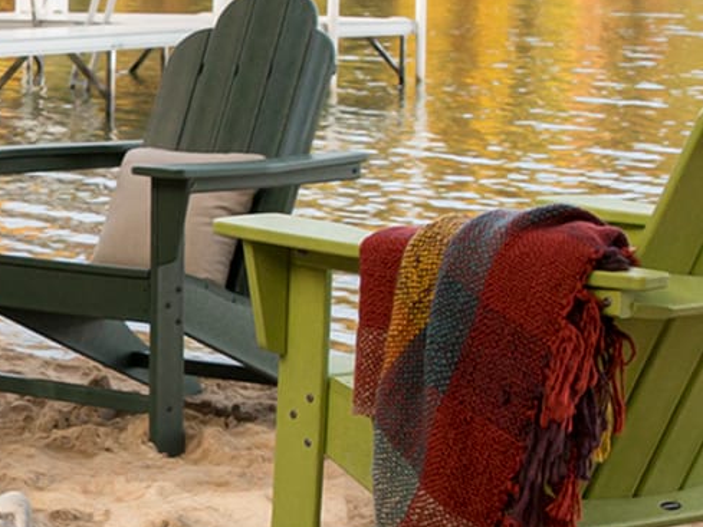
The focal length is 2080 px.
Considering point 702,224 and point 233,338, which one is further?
point 233,338

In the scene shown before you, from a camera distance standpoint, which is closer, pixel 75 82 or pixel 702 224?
pixel 702 224

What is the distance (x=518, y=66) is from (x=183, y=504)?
14.0 m

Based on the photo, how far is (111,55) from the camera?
13.9 metres

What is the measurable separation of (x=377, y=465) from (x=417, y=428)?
92mm

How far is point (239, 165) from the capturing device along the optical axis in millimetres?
3840

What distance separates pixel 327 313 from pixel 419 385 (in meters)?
0.29

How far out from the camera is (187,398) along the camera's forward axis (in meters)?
4.24

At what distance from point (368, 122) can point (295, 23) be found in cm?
909

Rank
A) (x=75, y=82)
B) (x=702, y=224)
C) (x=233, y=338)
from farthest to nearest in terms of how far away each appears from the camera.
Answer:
(x=75, y=82) > (x=233, y=338) > (x=702, y=224)

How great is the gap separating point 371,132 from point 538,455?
1030 centimetres

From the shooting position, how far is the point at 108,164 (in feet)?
14.2

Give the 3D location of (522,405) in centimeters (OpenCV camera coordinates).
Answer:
(19, 16, 240)

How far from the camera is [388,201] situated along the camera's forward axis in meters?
9.16

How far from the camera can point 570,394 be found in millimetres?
2364

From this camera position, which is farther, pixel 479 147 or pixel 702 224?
pixel 479 147

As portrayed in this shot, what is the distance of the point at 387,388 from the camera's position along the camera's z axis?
2538 mm

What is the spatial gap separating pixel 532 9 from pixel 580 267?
23.5m

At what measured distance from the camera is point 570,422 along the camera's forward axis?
2386mm

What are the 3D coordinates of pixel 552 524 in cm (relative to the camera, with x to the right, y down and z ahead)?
(22, 29, 243)

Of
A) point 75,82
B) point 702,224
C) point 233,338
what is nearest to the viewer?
point 702,224

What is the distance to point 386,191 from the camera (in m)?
9.53

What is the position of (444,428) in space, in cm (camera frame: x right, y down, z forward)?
(10, 19, 246)
